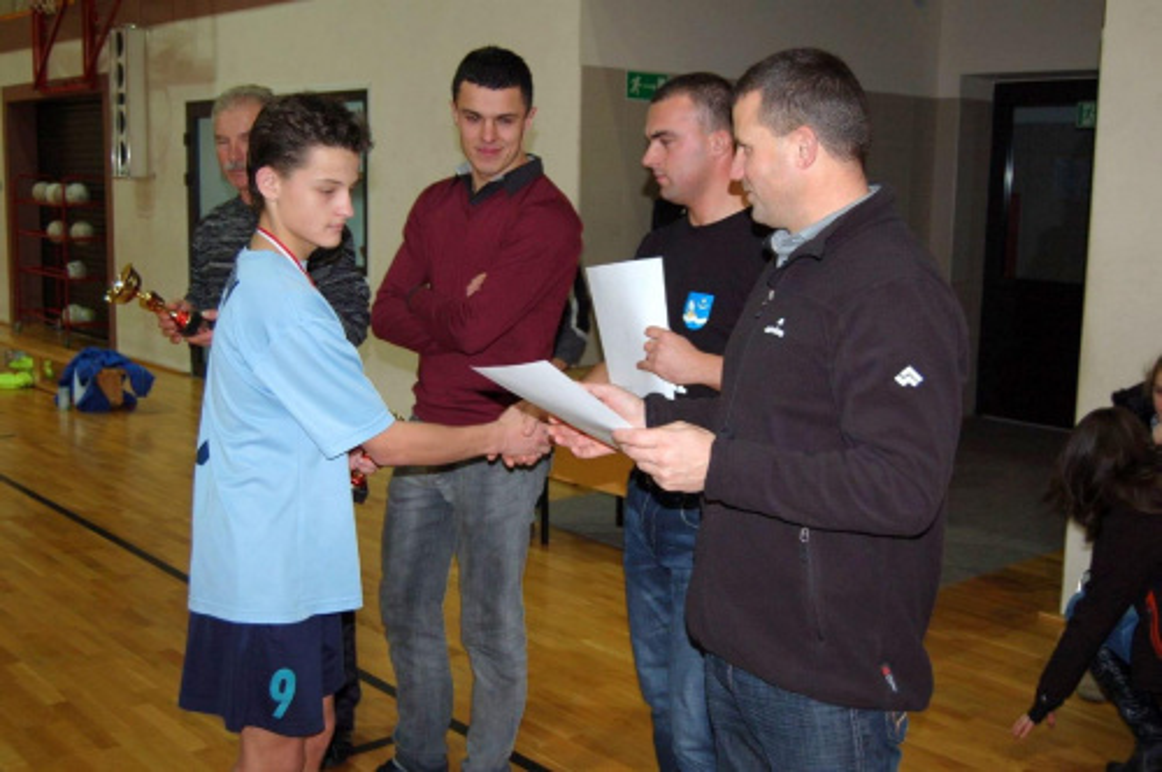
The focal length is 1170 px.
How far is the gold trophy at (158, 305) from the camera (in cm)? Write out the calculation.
Edge pixels: (123, 266), (211, 328)
True size ≈ 28.0 cm
Size in the image = √((211 - 123)² + (328 - 266)²) = 108 px
Depth = focal length · true size / size in the image = 1170 · 28.0 / 108 = 303.3 cm
